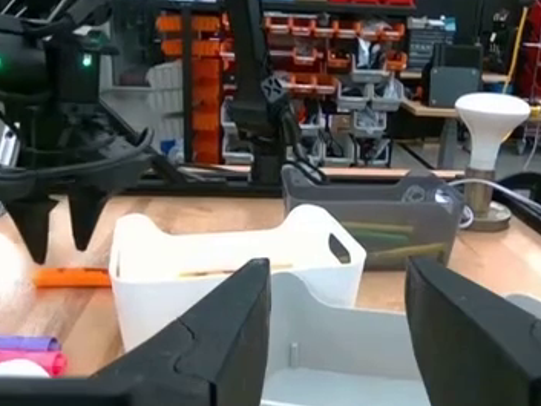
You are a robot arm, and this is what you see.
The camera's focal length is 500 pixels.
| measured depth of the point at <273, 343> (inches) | 14.0 |
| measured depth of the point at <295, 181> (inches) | 27.0 |
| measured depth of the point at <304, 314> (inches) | 13.6 |
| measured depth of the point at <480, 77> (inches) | 88.0 |
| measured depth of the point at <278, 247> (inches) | 19.6 |
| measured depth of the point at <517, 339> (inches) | 2.6 |
